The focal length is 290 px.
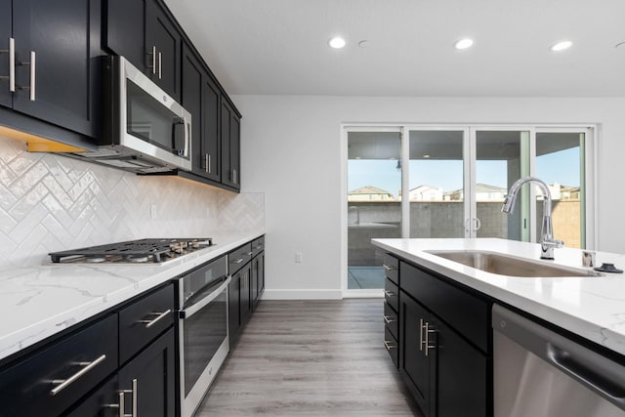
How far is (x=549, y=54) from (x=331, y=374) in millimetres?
3453

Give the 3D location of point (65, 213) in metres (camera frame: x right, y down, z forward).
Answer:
(-1.23, 0.02, 1.43)

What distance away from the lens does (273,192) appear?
12.1ft

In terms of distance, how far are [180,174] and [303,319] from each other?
6.07ft

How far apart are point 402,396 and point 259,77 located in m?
3.19

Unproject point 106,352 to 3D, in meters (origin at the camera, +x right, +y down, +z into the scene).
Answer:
(-0.57, 0.40, 0.80)

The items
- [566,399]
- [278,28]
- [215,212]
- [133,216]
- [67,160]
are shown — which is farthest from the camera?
[215,212]

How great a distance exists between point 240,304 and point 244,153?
2036 millimetres

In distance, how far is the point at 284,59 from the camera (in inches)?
111

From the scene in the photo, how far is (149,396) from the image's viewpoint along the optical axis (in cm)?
103

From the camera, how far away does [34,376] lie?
0.59 meters

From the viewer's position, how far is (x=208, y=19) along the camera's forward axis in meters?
2.22

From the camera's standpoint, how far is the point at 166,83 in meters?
1.73

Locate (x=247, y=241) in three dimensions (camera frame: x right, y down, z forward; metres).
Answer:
(-0.59, 0.30, 2.61)

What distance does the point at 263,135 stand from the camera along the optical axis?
3699 mm

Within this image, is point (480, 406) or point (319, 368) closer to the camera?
point (480, 406)

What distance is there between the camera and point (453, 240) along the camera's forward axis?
2.33 m

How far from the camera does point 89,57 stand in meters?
1.14

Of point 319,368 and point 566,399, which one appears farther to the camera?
point 319,368

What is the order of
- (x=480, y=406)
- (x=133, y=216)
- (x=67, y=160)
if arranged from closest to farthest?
(x=480, y=406) < (x=67, y=160) < (x=133, y=216)

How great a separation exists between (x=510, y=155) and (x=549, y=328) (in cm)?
396

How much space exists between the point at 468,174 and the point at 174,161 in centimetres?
356

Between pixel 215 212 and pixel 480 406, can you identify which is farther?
pixel 215 212
